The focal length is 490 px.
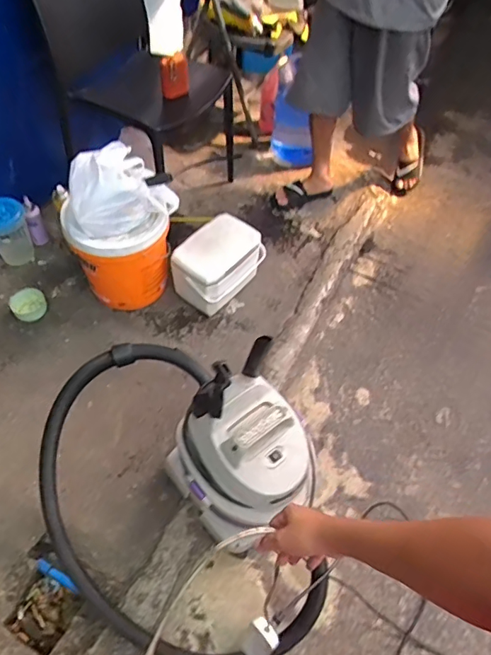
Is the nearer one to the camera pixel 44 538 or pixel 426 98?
pixel 44 538

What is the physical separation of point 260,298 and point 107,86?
2.782 feet

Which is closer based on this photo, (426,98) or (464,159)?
(464,159)

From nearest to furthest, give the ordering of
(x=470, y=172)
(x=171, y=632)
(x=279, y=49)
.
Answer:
(x=171, y=632) < (x=279, y=49) < (x=470, y=172)

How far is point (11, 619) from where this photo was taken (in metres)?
1.147

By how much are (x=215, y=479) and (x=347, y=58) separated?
4.146 ft

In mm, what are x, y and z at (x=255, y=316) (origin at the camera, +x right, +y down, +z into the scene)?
(34, -37, 1651)

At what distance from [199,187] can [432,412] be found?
117.2 cm

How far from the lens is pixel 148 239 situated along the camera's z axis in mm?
1457

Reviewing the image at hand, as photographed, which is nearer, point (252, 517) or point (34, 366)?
point (252, 517)

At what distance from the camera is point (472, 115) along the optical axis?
2357 mm

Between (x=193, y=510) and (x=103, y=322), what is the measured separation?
653 mm

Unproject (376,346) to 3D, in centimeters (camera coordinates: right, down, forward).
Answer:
(43.4, 6.2, 163.1)

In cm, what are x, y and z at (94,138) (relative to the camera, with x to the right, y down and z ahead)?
(-51.9, -64.7, 169.2)

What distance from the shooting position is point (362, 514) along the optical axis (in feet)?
4.223

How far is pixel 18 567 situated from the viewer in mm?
1201

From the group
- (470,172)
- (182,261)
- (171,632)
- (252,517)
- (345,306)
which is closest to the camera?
(252,517)

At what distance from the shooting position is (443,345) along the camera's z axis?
65.25 inches

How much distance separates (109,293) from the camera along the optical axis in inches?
60.90

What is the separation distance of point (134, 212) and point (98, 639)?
1056mm

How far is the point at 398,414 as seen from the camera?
4.971ft

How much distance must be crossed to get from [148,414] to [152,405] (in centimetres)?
2.8

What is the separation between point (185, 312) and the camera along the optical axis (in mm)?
1658
